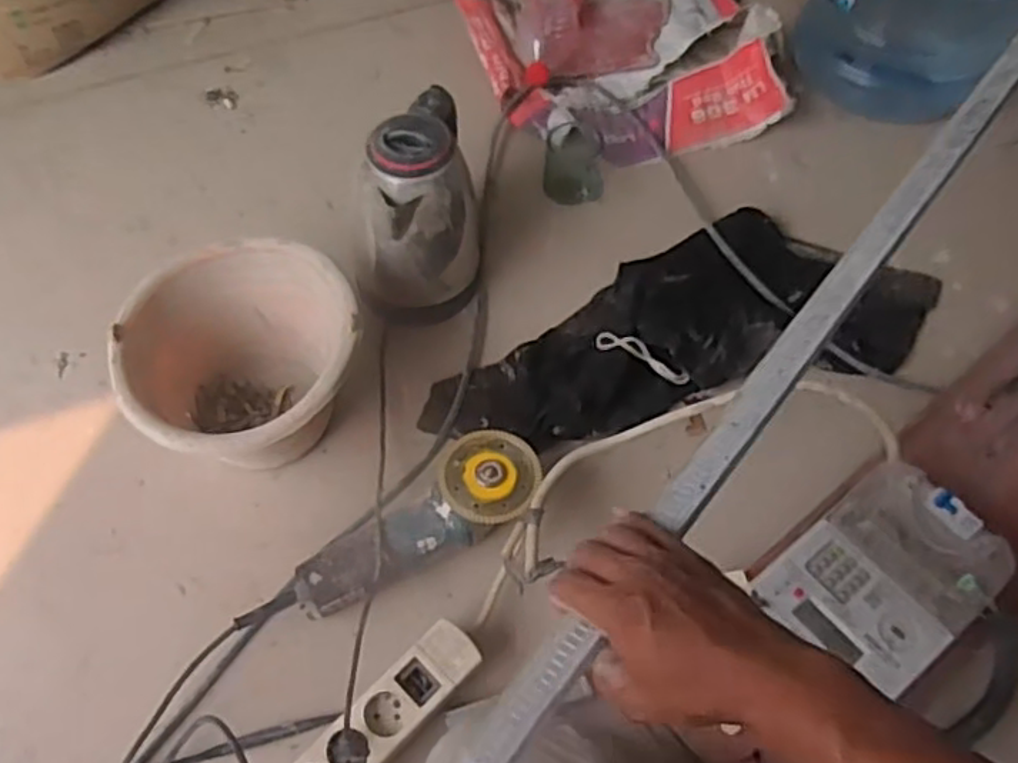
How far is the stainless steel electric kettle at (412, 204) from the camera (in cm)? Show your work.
Edge pixels: (433, 85), (425, 322)
True size ≈ 27.3 cm
Size in the image = sqrt((433 - 425)^2 + (322 - 85)^2) = 237 px
Focal length ≈ 820 px
Distance from the camera = focal length * true size / size in the image = 820 * 27.3 / 237 = 94.5 cm
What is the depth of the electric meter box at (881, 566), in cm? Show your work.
Edge pixels: (815, 646), (961, 500)
True size ≈ 18.0 cm
Size in the image = sqrt((961 - 815)^2 + (646 - 500)^2) = 206 px
Distance from the camera = focal length * true size / size in the image = 820 * 18.0 / 206 = 71.7 cm
